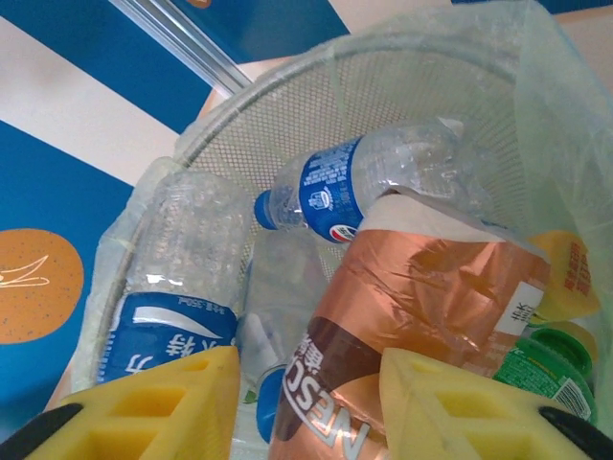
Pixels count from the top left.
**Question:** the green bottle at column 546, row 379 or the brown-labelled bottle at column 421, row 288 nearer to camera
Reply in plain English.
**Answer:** Out of the green bottle at column 546, row 379 and the brown-labelled bottle at column 421, row 288, closest to the camera is the brown-labelled bottle.

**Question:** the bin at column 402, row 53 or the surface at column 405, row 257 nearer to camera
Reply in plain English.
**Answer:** Out of the bin at column 402, row 53 and the surface at column 405, row 257, closest to the camera is the surface at column 405, row 257.

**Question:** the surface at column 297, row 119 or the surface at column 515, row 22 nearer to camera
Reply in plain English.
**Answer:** Out of the surface at column 297, row 119 and the surface at column 515, row 22, closest to the camera is the surface at column 515, row 22.

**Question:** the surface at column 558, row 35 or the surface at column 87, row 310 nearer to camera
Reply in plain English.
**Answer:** Out of the surface at column 558, row 35 and the surface at column 87, row 310, closest to the camera is the surface at column 558, row 35.

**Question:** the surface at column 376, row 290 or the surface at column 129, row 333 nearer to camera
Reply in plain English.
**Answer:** Out of the surface at column 376, row 290 and the surface at column 129, row 333, closest to the camera is the surface at column 376, row 290.

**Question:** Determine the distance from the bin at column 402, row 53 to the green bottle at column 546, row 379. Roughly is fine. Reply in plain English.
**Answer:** Between the bin at column 402, row 53 and the green bottle at column 546, row 379, the distance is 16 centimeters.

